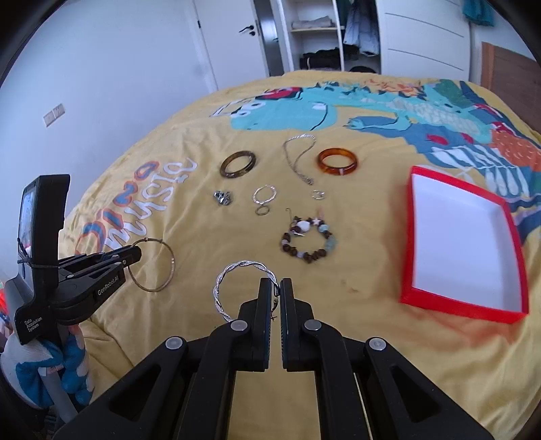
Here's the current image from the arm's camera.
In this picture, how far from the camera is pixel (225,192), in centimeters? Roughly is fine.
Pixel (225,192) sits about 35 cm away.

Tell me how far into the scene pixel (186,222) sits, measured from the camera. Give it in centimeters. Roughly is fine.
31 cm from the camera.

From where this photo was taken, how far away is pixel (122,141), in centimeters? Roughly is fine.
124 cm, roughly.

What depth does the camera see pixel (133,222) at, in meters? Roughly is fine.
It's 0.33 m away.

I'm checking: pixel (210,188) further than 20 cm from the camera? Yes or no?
Yes.

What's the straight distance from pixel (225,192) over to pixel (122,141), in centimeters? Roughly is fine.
Just about 159 cm.

